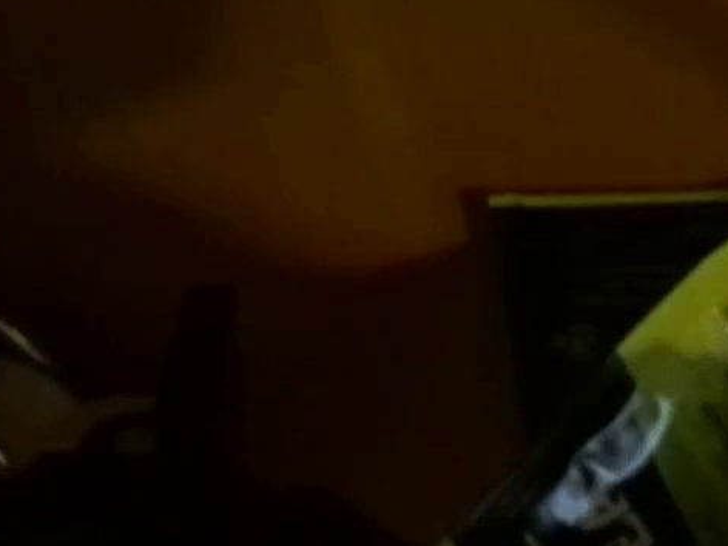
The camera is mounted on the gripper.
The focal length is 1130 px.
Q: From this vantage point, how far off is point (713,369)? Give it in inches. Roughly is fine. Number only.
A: 6
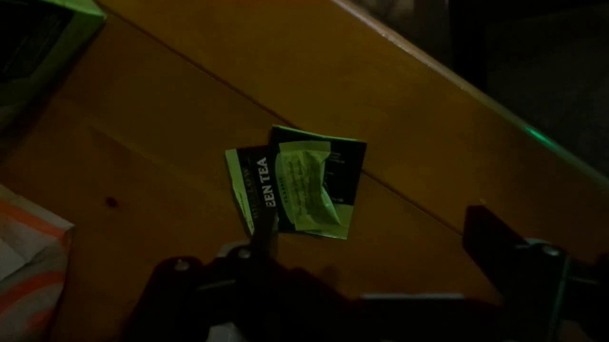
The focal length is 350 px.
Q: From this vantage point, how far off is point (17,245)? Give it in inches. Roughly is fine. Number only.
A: 9
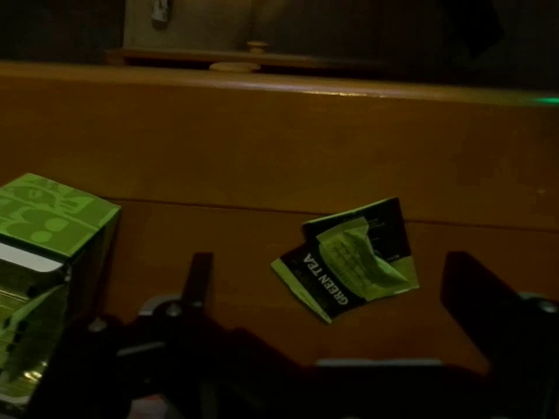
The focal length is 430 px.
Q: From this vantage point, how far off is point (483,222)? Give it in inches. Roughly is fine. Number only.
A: 12
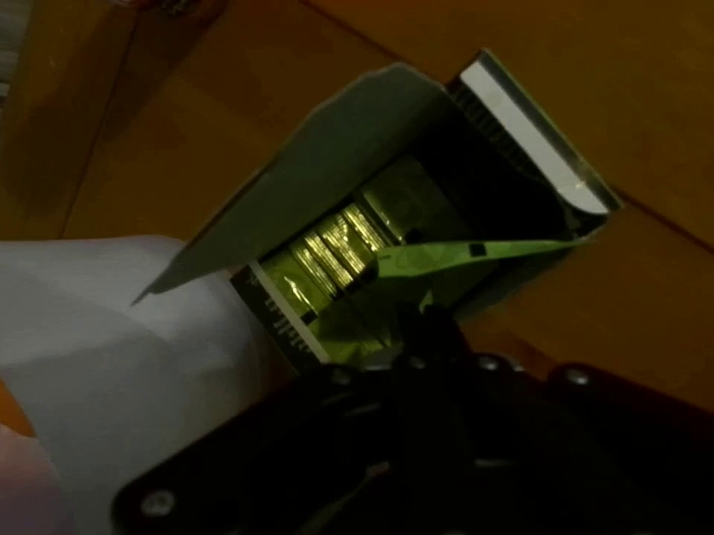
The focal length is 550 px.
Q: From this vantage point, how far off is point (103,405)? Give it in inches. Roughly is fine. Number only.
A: 8
